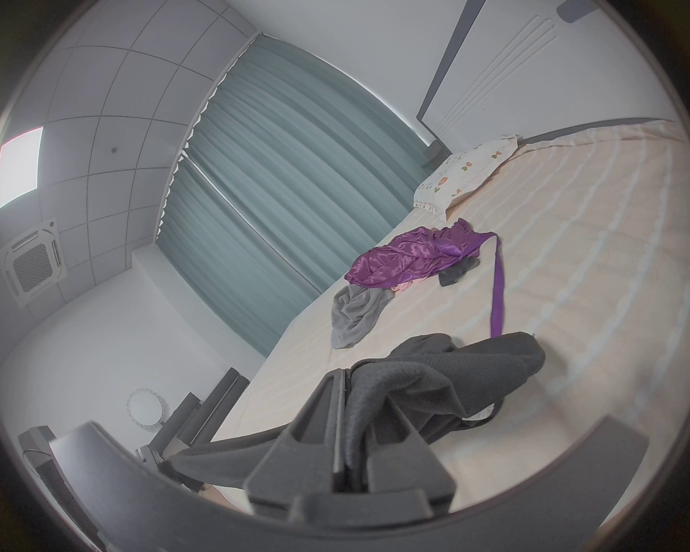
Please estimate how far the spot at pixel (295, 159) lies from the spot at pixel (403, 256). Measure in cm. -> The distance is about 154 centimeters.
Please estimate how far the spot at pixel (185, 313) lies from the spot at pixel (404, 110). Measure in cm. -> The distance is about 339 centimeters.
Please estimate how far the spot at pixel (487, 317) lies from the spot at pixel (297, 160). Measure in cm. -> The distance is about 180 centimeters.
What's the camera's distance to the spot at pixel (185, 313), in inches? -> Looks like 83 inches.
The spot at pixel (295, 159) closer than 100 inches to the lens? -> Yes
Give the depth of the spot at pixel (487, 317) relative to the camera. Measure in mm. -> That's 225 millimeters.
